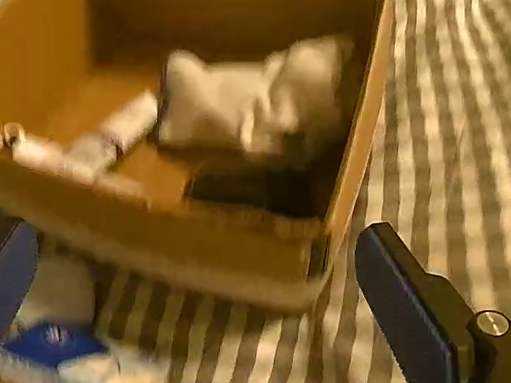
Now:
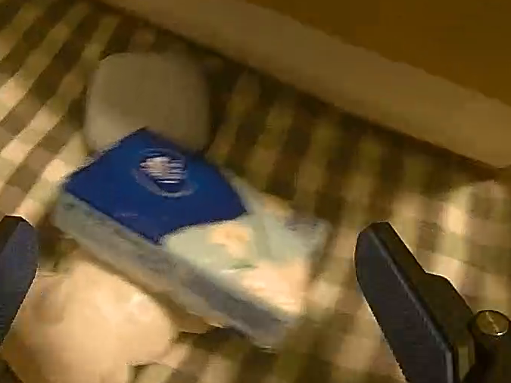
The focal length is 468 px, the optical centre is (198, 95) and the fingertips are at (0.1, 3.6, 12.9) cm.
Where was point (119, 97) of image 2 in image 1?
[36, 290]
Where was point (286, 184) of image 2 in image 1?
[150, 337]
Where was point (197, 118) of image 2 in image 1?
[87, 301]
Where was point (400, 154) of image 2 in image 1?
[228, 308]
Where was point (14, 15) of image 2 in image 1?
out of view
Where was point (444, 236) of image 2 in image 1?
[257, 362]
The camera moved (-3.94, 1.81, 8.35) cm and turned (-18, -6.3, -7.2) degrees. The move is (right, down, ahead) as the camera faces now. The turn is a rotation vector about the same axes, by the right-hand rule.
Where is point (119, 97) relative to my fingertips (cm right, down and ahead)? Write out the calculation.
Same point in image 1: (36, 290)
Lens distortion: too large to triangulate
Estimated depth ≈ 17.3 cm
Right of the camera = (x - centre x) · depth / focal length = (119 - 198) · 17.3 / 468 = -2.9 cm
Down from the camera = (y - centre y) · depth / focal length = (97 - 95) · 17.3 / 468 = 0.1 cm
From the fingertips = (right, down, depth) - fingertips = (-2.9, 0.1, 17.3) - (0.1, 3.6, 12.9) = (-3.0, -3.5, 4.4) cm
Is that point where the fingertips would close? no
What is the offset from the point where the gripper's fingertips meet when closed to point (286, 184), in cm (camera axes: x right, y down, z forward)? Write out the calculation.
Same point in image 1: (150, 337)
Lens distortion: too large to triangulate
Estimated depth ≈ 15.3 cm
Right of the camera ≈ 3.0 cm
Down from the camera ≈ 3.0 cm
From the fingertips = (right, down, depth) - fingertips = (3.0, 3.0, 15.3) - (0.1, 3.6, 12.9) = (2.9, -0.6, 2.4) cm
Is that point where the fingertips would close? no
